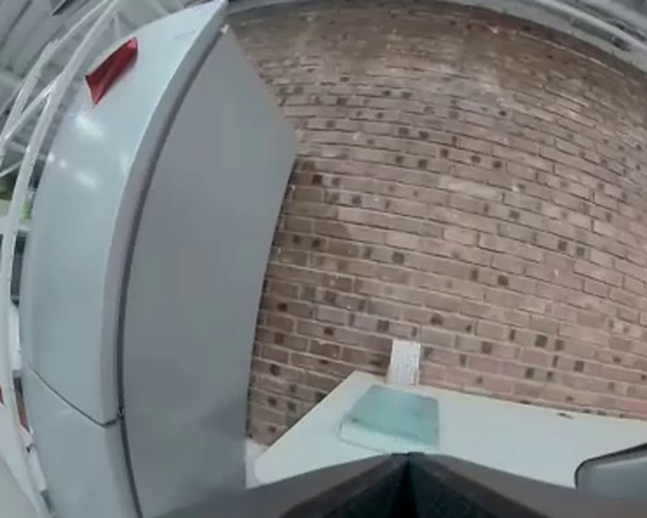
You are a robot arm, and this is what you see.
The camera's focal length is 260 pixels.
Point column 555, row 386 has a depth from the camera of 0.582 metres.
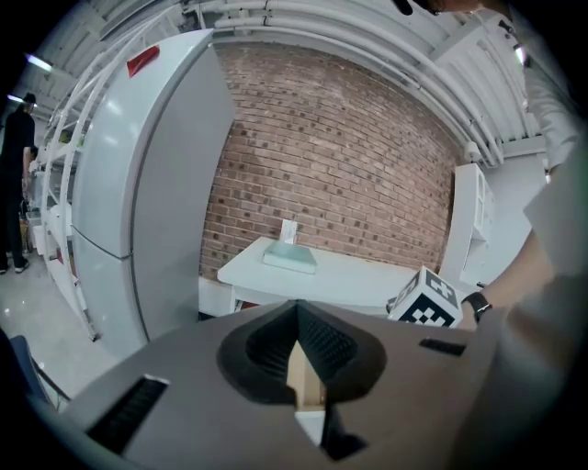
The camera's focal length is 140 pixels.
Point column 186, row 203 has a depth from the camera of 0.529 metres.
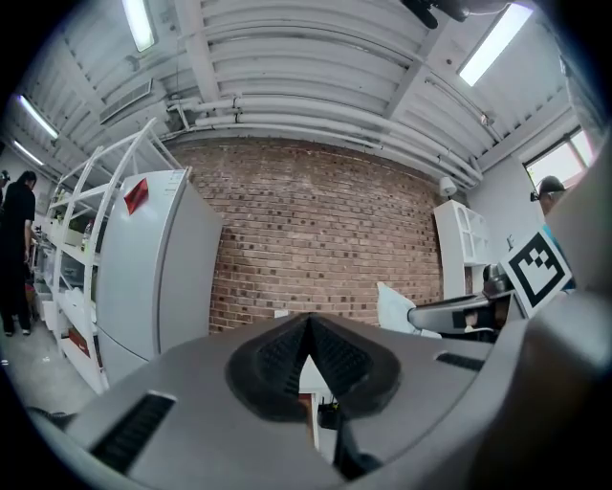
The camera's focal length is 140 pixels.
Point column 398, row 154 has a depth from the camera of 1.313 metres.
